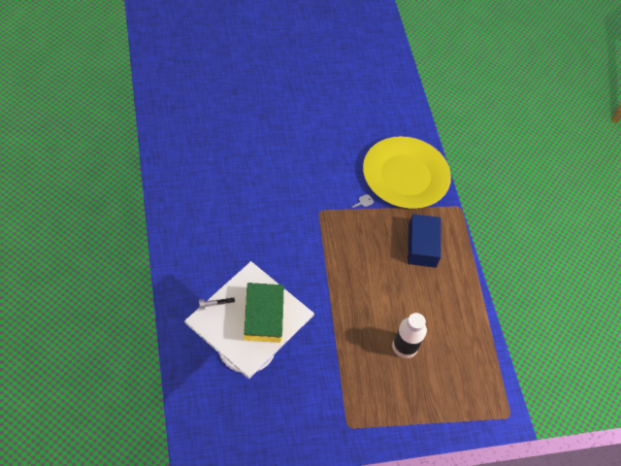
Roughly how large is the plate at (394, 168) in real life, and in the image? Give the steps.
Physical span ≈ 18.4 cm
Endpoints: (364, 158), (448, 186)
Span in pixels = √((448 - 364)² + (186 - 158)²) = 89 px
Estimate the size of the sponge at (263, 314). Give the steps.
Physical span ≈ 10.1 cm
Endpoints: (262, 341), (266, 284)
Span in pixels = √((266 - 262)² + (341 - 284)²) = 57 px
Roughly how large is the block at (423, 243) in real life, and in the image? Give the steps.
Physical span ≈ 10.1 cm
Endpoints: (423, 265), (425, 215)
Span in pixels = √((425 - 423)² + (265 - 215)²) = 50 px
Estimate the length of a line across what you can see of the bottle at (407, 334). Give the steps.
Physical span ≈ 4.6 cm
Endpoints: (398, 329), (421, 341)
Span in pixels = √((421 - 398)² + (341 - 329)²) = 26 px
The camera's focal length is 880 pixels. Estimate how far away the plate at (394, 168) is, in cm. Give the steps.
Depth = focal length × physical span / span in pixels = 880 × 18.4 / 89 = 181.9 cm
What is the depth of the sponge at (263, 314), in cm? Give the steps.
Depth = focal length × physical span / span in pixels = 880 × 10.1 / 57 = 155.9 cm
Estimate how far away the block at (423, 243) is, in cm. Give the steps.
Depth = focal length × physical span / span in pixels = 880 × 10.1 / 50 = 177.8 cm
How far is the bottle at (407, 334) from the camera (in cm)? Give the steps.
Depth = focal length × physical span / span in pixels = 880 × 4.6 / 26 = 155.7 cm
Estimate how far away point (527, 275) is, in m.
2.78
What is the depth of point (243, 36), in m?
2.02
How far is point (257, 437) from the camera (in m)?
1.51
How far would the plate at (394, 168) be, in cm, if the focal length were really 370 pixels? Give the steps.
Depth = focal length × physical span / span in pixels = 370 × 18.4 / 89 = 76.5 cm
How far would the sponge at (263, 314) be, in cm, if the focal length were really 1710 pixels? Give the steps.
Depth = focal length × physical span / span in pixels = 1710 × 10.1 / 57 = 303.0 cm
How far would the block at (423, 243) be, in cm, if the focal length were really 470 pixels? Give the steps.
Depth = focal length × physical span / span in pixels = 470 × 10.1 / 50 = 94.9 cm
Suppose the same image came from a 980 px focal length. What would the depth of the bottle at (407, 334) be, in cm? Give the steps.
Depth = focal length × physical span / span in pixels = 980 × 4.6 / 26 = 173.4 cm
